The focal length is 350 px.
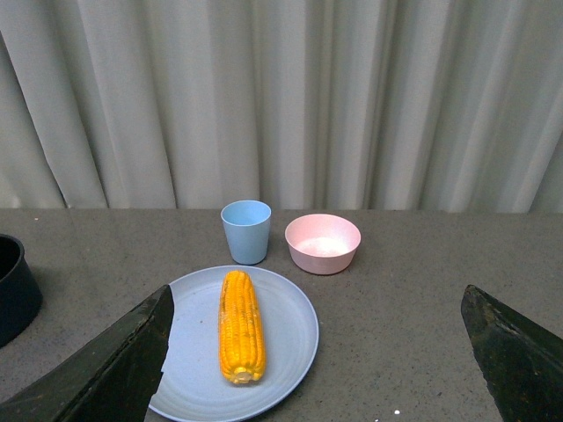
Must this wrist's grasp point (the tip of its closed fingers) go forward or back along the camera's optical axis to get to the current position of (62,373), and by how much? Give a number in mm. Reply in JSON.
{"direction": "back", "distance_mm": 34}

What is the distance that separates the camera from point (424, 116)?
62.3 centimetres

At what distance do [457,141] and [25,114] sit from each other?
790 mm

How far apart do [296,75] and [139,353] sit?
0.582m

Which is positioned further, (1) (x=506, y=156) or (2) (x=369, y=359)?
(1) (x=506, y=156)

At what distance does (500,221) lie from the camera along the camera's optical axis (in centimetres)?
67.9

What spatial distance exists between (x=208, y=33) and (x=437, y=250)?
51.3 centimetres

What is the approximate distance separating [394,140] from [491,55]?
20.0 centimetres

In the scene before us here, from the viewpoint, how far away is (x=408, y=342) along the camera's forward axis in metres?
0.427

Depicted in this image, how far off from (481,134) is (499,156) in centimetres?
8.3

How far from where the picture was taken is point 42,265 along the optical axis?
56.6 cm

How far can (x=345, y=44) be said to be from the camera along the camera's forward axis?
0.587 metres

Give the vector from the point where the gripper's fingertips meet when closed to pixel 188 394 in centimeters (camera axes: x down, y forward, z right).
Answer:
(16.6, 26.6, -10.6)

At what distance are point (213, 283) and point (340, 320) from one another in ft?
0.608

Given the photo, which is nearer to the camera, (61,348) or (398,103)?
(61,348)

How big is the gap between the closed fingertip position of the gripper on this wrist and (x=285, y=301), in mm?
384

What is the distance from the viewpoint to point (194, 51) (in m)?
0.563

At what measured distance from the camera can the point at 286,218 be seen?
0.690 meters

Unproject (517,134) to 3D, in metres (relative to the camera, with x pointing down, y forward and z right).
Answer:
(-0.151, 0.651, 0.442)

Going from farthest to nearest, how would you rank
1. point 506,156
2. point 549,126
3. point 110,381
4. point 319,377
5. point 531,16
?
1. point 506,156
2. point 549,126
3. point 531,16
4. point 319,377
5. point 110,381

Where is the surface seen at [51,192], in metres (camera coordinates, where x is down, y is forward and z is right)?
(-0.045, 0.703, -0.466)

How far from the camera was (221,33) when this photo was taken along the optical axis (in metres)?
0.547

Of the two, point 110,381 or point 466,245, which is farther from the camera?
point 466,245

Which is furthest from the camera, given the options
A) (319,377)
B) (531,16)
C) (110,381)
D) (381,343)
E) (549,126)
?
(549,126)

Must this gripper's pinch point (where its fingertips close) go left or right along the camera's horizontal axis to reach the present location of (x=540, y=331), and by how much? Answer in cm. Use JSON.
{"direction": "right", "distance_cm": 5.0}

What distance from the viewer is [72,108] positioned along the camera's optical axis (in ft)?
2.010

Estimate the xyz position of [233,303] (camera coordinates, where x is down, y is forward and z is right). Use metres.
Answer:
(0.105, 0.415, -0.057)
